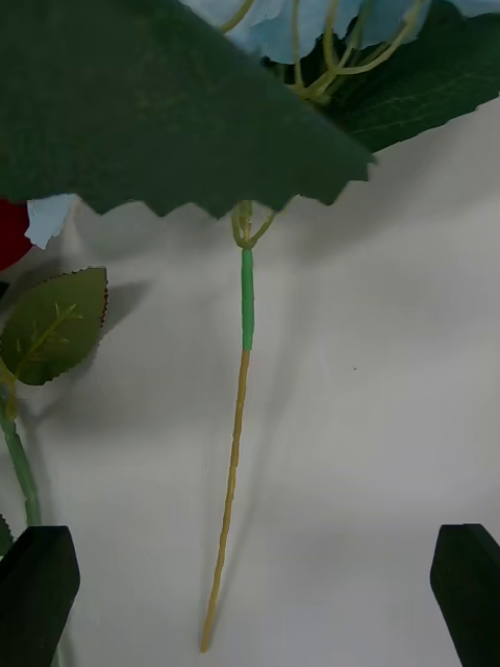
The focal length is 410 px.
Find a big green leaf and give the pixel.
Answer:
[156, 105]

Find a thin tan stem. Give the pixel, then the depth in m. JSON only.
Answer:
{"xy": [234, 459], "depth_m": 0.158}

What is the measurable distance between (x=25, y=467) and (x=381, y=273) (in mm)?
168

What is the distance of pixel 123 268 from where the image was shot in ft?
0.53

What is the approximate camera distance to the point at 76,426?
0.17 metres

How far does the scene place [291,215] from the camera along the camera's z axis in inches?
6.00

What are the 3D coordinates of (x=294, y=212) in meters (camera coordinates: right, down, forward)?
(0.018, -0.046, 0.152)

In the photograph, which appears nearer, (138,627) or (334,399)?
(334,399)

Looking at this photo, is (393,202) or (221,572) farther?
(221,572)

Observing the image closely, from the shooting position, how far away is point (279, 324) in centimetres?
15.8

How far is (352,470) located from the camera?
0.16 metres

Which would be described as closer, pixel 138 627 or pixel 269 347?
pixel 269 347

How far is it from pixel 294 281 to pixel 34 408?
0.398 ft

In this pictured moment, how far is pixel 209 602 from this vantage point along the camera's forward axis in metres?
0.18

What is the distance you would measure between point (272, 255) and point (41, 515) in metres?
0.15

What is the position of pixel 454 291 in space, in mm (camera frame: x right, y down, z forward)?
(77, -16, 149)

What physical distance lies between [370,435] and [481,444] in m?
0.04

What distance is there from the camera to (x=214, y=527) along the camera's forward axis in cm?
17.2

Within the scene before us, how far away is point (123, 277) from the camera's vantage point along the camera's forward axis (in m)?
0.16
